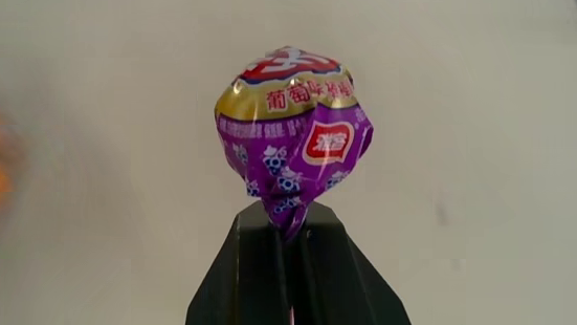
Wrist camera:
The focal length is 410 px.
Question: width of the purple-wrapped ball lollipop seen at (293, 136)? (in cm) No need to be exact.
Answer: 3

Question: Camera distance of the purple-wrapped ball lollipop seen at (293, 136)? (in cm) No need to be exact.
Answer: 8

